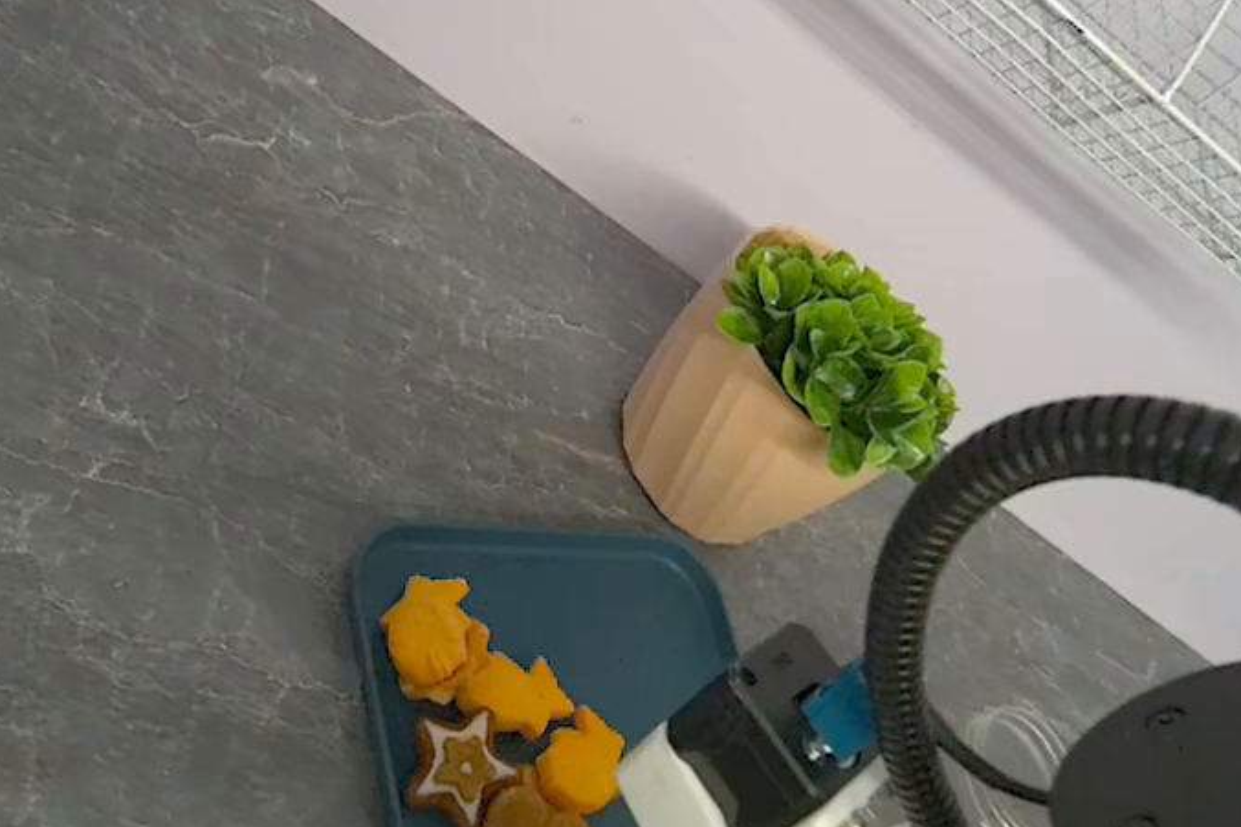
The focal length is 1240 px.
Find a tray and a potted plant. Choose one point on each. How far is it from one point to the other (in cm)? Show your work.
Tray: at (607, 607), depth ~ 62.1 cm
Potted plant: at (792, 393), depth ~ 57.2 cm
Difference across the image ~ 12.8 cm
Depth difference = 62.1 - 57.2 = 4.9 cm
Total distance = sqrt(difference across the image**2 + depth difference**2) = sqrt(12.8**2 + 4.9**2) = 13.7 cm
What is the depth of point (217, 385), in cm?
55.9
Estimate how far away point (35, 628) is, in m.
0.461
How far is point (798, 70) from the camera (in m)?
0.704
